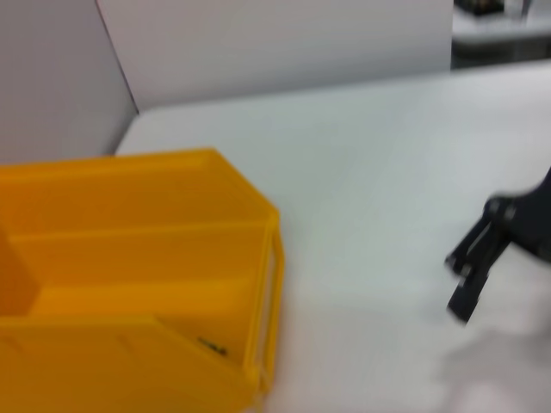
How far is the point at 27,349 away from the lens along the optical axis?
26.8 centimetres

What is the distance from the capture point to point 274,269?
345mm

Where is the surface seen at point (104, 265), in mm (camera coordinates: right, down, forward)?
(-126, 43, 401)

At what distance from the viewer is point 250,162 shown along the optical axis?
1.655 ft

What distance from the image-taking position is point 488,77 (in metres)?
0.529

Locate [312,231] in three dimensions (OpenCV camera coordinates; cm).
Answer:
(3.4, 1.8, 41.9)

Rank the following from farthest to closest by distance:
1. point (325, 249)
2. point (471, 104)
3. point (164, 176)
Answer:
point (471, 104)
point (325, 249)
point (164, 176)

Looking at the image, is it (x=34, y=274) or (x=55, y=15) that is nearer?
(x=34, y=274)

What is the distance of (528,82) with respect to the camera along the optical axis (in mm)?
510

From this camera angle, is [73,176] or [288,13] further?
[288,13]

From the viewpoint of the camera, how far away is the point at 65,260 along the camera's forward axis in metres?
0.402

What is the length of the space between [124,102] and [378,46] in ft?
0.995

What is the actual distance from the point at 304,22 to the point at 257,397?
1.428 ft

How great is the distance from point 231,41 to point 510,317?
432 millimetres

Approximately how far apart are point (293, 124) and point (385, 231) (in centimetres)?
18.3

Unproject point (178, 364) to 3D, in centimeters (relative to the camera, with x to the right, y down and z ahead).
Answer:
(-4.6, 7.9, 26.6)

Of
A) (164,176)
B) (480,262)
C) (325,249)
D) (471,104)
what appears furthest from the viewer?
(471,104)

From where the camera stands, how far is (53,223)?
37.7 centimetres

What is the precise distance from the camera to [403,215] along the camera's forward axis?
0.412 m

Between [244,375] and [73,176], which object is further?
[73,176]

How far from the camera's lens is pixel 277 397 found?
0.322 metres

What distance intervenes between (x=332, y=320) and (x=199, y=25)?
397mm

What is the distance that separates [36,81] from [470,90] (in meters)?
0.405
